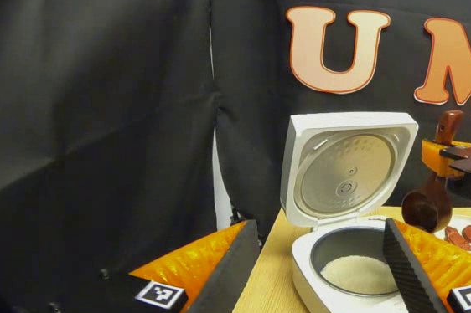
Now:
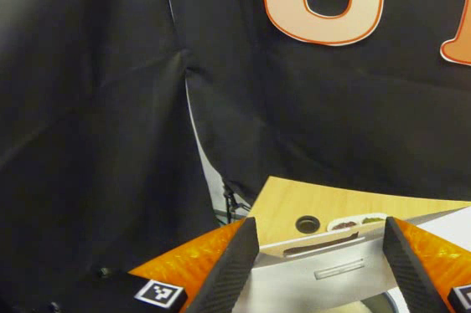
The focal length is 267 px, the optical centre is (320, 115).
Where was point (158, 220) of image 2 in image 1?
[179, 237]
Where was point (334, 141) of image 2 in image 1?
hidden
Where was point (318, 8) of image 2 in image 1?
[330, 66]
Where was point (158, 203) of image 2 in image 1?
[181, 220]
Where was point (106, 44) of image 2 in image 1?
[165, 74]
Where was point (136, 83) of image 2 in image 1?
[181, 111]
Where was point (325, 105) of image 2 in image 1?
hidden
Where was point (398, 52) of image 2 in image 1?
[384, 96]
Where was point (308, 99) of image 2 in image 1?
hidden
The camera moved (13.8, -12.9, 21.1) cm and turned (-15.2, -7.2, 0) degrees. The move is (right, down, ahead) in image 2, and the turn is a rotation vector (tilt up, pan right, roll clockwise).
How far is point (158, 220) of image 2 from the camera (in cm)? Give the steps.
In image 1: (179, 237)
Lens distortion: too large to triangulate
Depth by eye ≈ 69.4 cm
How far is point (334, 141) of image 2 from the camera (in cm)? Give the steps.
In image 1: hidden, so can't triangulate
Depth by eye ≈ 73.8 cm
